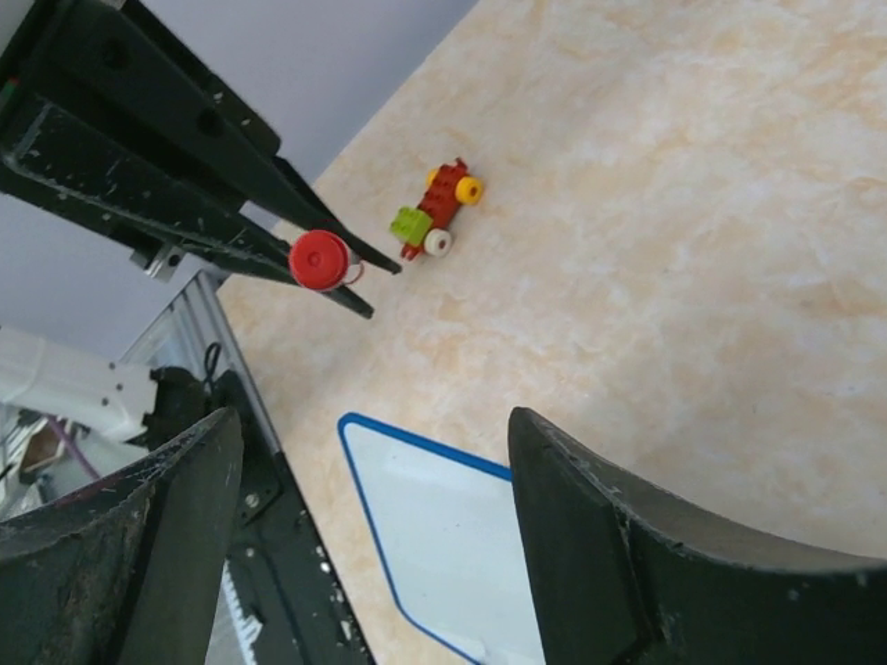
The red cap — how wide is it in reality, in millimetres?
20 mm.
